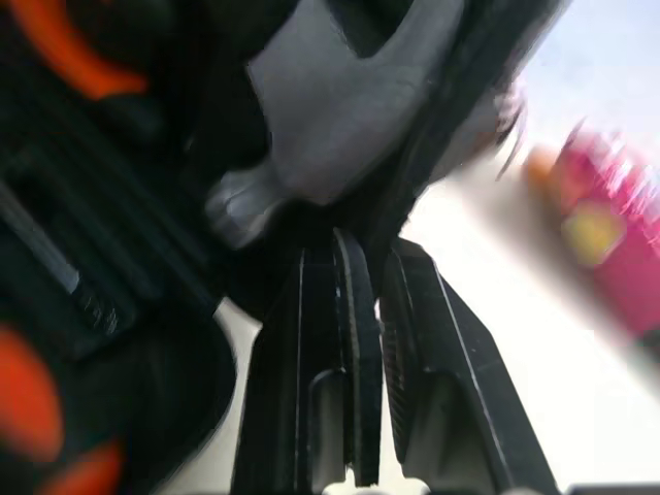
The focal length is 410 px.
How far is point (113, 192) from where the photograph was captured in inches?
4.81

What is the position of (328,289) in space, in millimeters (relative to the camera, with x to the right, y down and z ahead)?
(0, 7, 69)

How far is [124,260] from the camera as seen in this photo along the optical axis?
12.1 centimetres

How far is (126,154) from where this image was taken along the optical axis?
12.9 centimetres

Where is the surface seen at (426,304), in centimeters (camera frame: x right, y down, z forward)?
(1.6, 0.9, 6.7)

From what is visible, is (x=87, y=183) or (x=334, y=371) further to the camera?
(x=87, y=183)

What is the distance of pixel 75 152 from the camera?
12.7 centimetres

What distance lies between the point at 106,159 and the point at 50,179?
0.057 ft

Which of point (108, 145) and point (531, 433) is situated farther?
point (108, 145)

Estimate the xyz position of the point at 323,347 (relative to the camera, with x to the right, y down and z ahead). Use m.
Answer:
(-0.001, 0.015, 0.060)

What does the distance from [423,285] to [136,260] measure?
0.090m

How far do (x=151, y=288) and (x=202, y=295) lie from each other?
0.055 feet

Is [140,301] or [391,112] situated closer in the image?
[391,112]

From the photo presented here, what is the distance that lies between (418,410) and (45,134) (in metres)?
0.137

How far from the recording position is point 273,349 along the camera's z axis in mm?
63

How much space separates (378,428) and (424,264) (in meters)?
0.030

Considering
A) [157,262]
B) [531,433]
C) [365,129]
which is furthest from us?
[157,262]

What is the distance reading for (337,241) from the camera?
0.076m

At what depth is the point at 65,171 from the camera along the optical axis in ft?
0.408

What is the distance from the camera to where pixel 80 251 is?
0.119 metres

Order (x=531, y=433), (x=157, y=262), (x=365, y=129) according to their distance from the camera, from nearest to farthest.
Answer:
(x=531, y=433)
(x=365, y=129)
(x=157, y=262)

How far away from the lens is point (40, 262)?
11.5 centimetres
